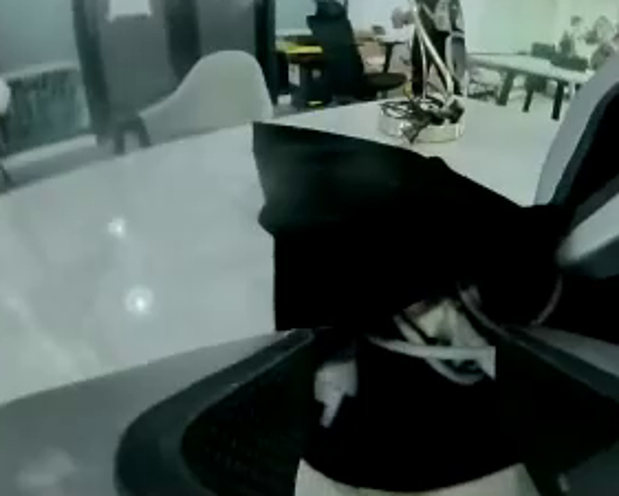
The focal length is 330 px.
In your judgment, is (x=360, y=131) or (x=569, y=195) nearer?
(x=569, y=195)

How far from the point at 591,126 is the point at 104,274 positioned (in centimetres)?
35.0

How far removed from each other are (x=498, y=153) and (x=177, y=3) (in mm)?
2988

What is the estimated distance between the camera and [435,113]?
455 millimetres

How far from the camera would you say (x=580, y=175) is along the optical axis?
0.335ft

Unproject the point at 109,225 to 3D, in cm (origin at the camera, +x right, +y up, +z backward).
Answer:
(-20.5, 1.5, -33.7)

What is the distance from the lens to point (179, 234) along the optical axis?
321 millimetres

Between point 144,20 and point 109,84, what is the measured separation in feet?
1.92

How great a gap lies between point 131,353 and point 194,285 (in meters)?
0.07

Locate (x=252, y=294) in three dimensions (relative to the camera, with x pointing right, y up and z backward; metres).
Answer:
(-0.042, -0.034, -0.257)

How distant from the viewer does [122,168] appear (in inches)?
17.50

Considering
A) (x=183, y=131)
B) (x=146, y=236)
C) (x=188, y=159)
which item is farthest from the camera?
(x=183, y=131)

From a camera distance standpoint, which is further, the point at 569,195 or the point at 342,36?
the point at 342,36

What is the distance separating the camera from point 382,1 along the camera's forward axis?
2.78 meters

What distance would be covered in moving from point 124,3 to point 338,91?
1.88 metres

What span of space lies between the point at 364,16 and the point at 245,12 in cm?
120.1

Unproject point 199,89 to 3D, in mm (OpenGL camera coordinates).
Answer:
(-400, 520, -1076)

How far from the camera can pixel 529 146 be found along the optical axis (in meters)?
0.44

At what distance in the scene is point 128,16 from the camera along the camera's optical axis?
7.248 ft

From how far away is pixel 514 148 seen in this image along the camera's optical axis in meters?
0.44

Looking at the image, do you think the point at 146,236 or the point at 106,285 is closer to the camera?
the point at 106,285

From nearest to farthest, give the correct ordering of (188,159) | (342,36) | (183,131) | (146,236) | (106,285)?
(106,285) < (146,236) < (188,159) < (183,131) < (342,36)

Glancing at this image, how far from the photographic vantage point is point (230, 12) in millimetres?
2540
